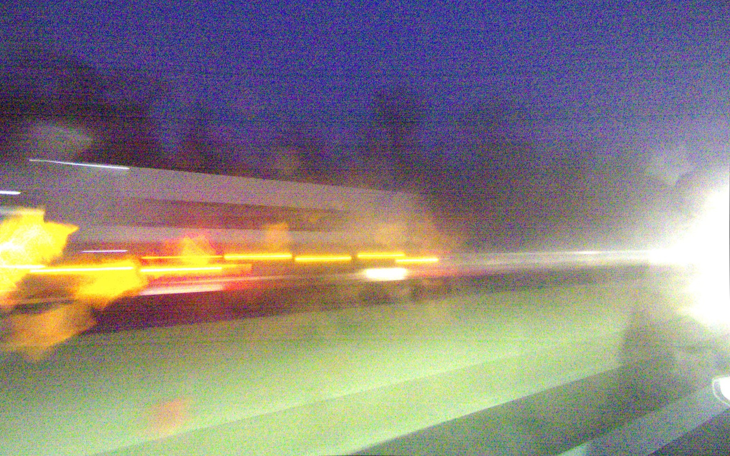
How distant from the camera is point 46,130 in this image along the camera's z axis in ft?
90.2

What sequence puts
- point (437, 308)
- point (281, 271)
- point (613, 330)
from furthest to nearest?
point (281, 271) > point (613, 330) > point (437, 308)

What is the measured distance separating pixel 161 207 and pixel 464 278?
11.2 m

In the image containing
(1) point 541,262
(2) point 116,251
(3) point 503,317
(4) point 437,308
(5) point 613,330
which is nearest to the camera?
(4) point 437,308

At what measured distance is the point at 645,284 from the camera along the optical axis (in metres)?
5.28

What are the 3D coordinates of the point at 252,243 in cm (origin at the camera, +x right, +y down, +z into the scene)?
(-450, 46, 1458)

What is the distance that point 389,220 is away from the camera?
17.8m

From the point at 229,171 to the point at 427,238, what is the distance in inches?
391

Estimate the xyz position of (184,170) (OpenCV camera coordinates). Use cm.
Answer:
(-656, -207, 1340)

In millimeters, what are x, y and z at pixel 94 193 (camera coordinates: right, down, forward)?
(-8880, -1154, 12146)

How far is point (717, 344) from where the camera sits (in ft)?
17.3

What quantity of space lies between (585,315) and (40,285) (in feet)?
47.0

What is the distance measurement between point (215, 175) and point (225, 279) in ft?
12.3

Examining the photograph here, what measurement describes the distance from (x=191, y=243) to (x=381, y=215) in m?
8.22

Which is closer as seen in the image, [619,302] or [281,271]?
[619,302]

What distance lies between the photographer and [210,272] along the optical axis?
13.8 m

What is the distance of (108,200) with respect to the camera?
40.4 ft

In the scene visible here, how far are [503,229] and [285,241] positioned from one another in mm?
45113

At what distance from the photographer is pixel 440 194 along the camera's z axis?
19.5 m

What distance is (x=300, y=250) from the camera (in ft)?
51.0

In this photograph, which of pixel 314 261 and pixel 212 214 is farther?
pixel 314 261

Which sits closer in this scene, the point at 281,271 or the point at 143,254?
the point at 143,254

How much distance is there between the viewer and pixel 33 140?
2431 cm
